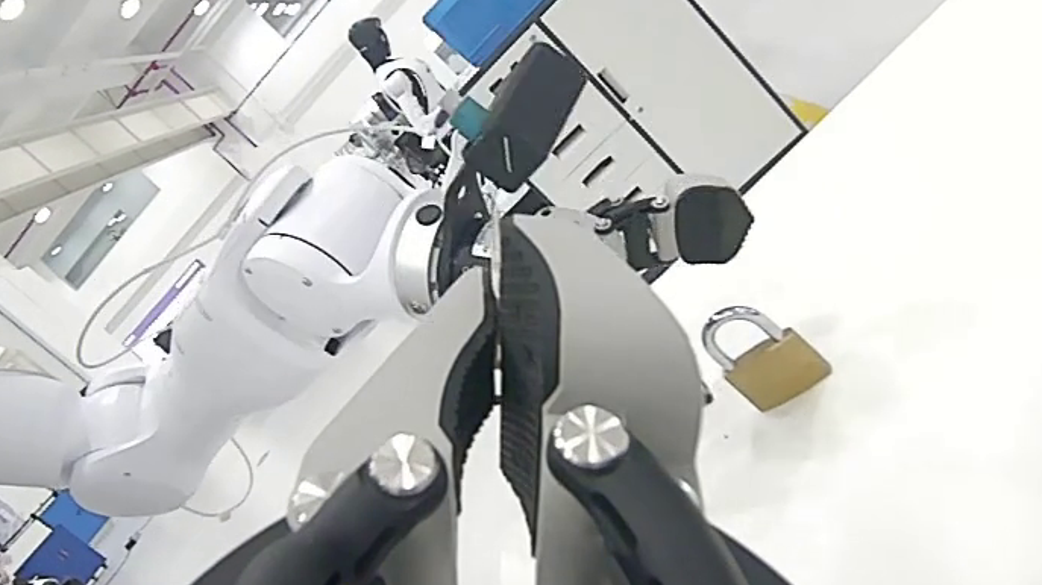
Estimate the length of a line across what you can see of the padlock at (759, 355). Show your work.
Actual size ≈ 4.2 cm
Edge pixels: (731, 384), (787, 328)
Size in the image = √((787 − 731)² + (384 − 328)²) = 79 px
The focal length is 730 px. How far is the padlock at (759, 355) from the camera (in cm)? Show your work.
Distance from the camera = focal length × actual size / size in the image = 730 × 4.2 / 79 = 38.8 cm
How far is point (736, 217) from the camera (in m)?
0.38
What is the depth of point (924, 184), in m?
0.41
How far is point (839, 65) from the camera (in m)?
2.63
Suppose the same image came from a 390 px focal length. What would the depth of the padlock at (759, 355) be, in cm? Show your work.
Distance from the camera = focal length × actual size / size in the image = 390 × 4.2 / 79 = 20.7 cm
